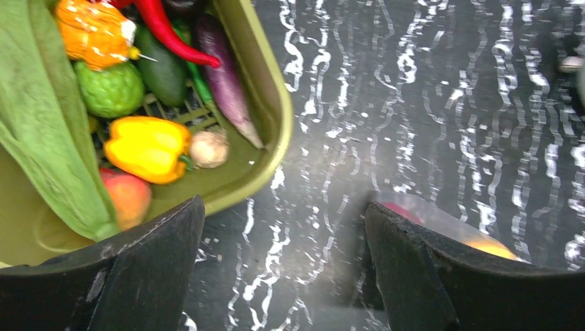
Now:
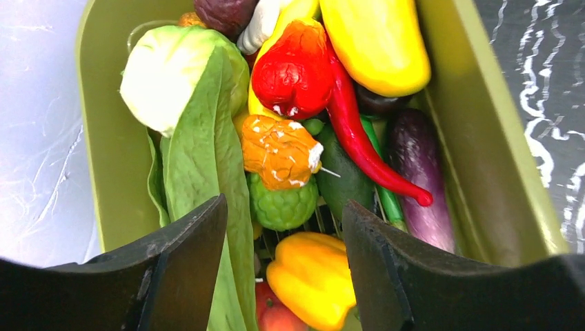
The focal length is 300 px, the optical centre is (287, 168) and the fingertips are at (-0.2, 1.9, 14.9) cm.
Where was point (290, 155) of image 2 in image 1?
[106, 30]
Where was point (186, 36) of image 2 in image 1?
out of view
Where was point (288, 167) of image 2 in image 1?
[107, 41]
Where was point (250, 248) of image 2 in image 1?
[84, 123]
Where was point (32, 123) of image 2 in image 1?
out of view
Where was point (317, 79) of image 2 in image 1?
out of view
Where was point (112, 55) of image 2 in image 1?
out of view
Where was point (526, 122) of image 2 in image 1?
[284, 32]
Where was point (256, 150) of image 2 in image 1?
[75, 33]
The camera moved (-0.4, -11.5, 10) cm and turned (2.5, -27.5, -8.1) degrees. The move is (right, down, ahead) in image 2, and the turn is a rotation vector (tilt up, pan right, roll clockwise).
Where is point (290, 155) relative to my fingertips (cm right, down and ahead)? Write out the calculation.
Match in image 1: (106, 30)
Lens distortion: small
Without the rotation = (106, 30) rotated by (-2.5, 27.5, 8.1) degrees = (286, 51)
Shift in y = 51 − 155 = -104 px
Pixels from centre = 51 − 168 = -117 px
Depth = (focal length × move down − pixels from centre × move ahead) / shift = (300 × (-11.5) − (-117) × 10) / (-104) = (-3450 − (-1170)) / (-104) = -2280 / (-104) = 21.9 cm
Right of the camera = (x − centre x) × depth / focal length = (290 − 287) × 21.9 / 300 = 0.2 cm
Down from the camera = (y − centre y) × depth / focal length = (155 − 168) × 21.9 / 300 = -0.9 cm
Offset = (right, down, depth) − fingertips = (0.2, -0.9, 21.9) − (-0.2, 1.9, 14.9) = (0.4, -2.8, 7.0) cm
Between the fingers? no
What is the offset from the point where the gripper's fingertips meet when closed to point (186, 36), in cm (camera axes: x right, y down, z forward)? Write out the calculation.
Match in image 1: out of view, so can't triangulate
Estimated depth ≈ 21.8 cm
Right of the camera = (x − centre x) × depth / focal length = (186 − 287) × 21.8 / 300 = -7.3 cm
Down from the camera = (y − centre y) × depth / focal length = (36 − 168) × 21.8 / 300 = -9.6 cm
Offset = (right, down, depth) − fingertips = (-7.3, -9.6, 21.8) − (-0.2, 1.9, 14.9) = (-7.1, -11.5, 6.9) cm
Between the fingers? no
